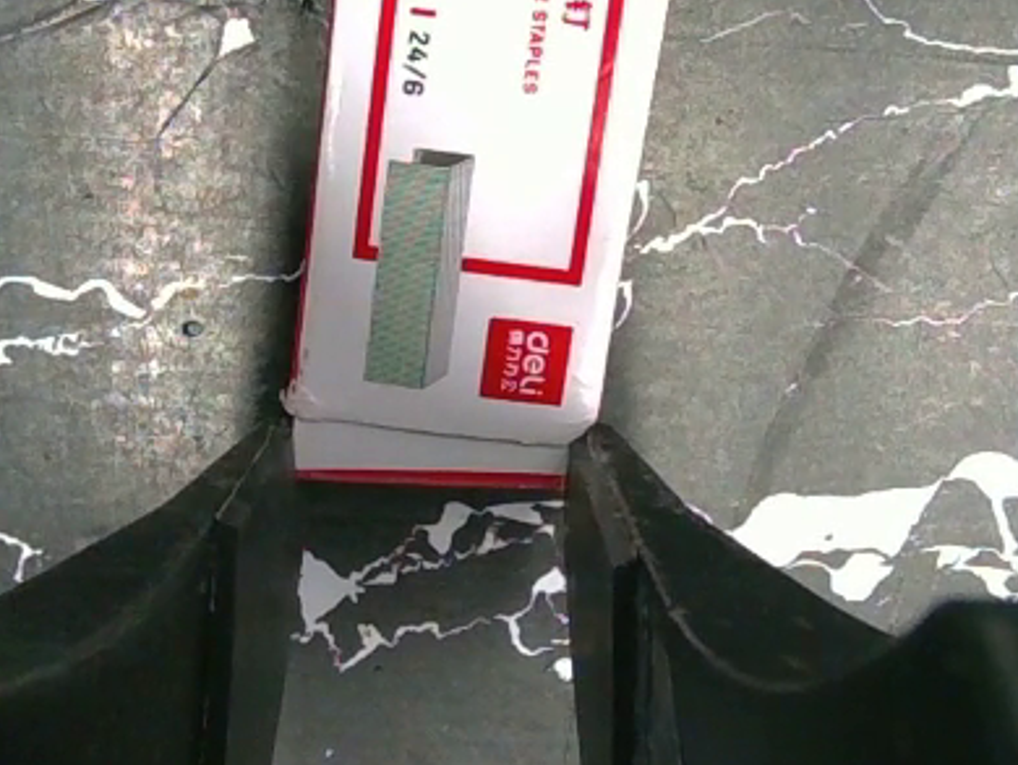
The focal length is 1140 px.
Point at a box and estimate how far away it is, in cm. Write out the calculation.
Pixel: (499, 37)
Opposite edges: (321, 146), (635, 178)
Size in the image = √((635 − 321)² + (178 − 146)²) = 316 px
True size ≈ 3.8 cm
Depth = focal length × true size / size in the image = 1140 × 3.8 / 316 = 13.7 cm
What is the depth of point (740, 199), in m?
0.147
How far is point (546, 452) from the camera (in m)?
0.152
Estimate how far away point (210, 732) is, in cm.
9.3
